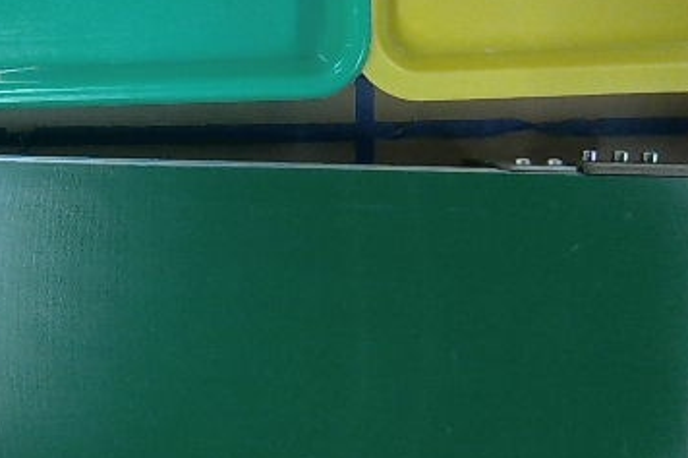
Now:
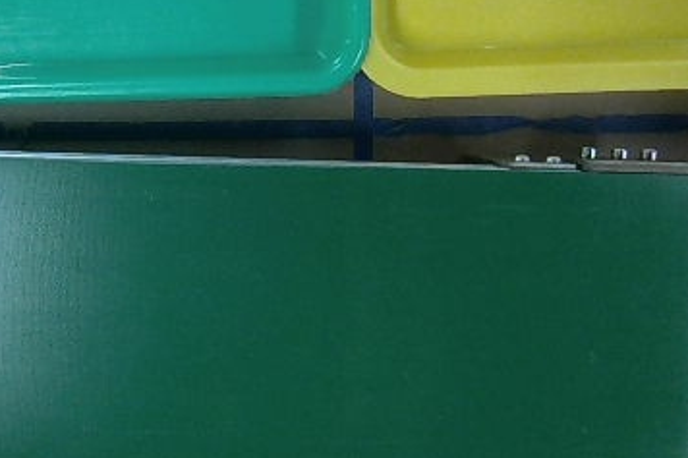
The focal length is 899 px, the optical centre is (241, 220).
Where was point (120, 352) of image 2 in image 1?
[123, 356]
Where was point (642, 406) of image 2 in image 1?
[644, 409]
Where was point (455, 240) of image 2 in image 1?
[456, 243]
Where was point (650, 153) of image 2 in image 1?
[651, 156]
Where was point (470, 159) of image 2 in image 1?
[471, 162]
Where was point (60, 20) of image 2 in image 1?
[62, 24]
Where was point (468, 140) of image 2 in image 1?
[469, 143]
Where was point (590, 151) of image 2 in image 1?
[591, 154]
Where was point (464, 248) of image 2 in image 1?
[466, 251]
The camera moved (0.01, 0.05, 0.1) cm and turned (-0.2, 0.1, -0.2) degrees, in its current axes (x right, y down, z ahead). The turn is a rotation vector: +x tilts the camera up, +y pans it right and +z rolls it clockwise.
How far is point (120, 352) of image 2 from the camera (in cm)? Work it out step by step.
Same point in image 1: (123, 356)
Lens distortion: small
Without the rotation = (123, 356) rotated by (0.2, -0.1, 0.2) degrees = (121, 352)
Disparity in x = 121 - 120 = 1 px, too small to triangulate
Depth ~ 41.9 cm
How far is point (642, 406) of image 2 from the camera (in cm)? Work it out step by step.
Same point in image 1: (644, 409)
Lens distortion: small
Without the rotation = (644, 409) rotated by (0.2, -0.1, 0.2) degrees = (641, 407)
Disparity in x = 641 - 642 = -1 px, too small to triangulate
Depth ~ 42.3 cm
